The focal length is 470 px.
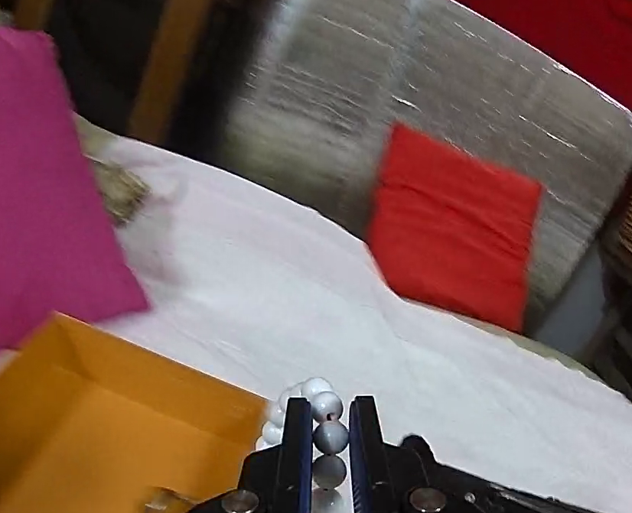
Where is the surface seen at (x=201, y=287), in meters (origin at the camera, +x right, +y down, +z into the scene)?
(-0.154, 0.041, 0.620)

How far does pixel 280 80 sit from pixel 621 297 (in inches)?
44.99

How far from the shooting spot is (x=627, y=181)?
1.040 m

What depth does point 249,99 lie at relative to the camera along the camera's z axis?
105.2 cm

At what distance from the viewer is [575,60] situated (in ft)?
3.169

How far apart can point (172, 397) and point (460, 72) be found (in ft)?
3.124

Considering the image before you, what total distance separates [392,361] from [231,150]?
0.706 meters

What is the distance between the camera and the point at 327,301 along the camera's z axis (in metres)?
0.652

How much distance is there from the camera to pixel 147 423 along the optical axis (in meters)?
0.364

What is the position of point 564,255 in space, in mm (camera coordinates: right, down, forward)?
(677, -11, 1160)

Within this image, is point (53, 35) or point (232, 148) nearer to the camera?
point (53, 35)

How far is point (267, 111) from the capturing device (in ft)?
3.492

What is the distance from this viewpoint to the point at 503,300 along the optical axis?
98.1 cm

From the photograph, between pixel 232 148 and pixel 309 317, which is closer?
pixel 309 317

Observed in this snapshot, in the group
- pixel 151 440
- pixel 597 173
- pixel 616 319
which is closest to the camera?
pixel 151 440

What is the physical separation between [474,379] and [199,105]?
818 millimetres

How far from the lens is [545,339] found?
130.5 cm

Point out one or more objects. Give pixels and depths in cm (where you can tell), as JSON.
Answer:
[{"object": "white bead bracelet", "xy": [329, 439]}, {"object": "open orange box", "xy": [17, 478], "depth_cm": 26.2}, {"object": "silver foil panel", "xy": [400, 88], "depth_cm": 102.9}, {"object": "red cushion", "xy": [451, 224], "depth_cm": 98.4}]
